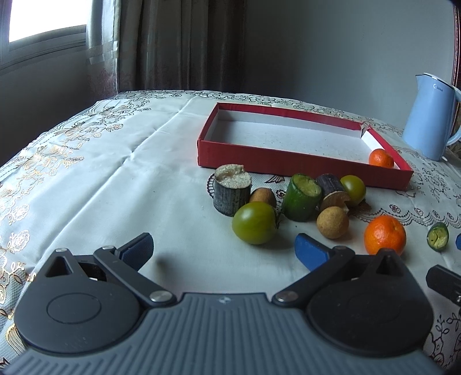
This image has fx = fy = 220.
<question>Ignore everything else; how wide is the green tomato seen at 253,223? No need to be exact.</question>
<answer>3 cm</answer>
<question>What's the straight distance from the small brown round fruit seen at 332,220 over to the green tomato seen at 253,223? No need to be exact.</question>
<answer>7 cm</answer>
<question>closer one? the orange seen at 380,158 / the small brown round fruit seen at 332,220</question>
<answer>the small brown round fruit</answer>
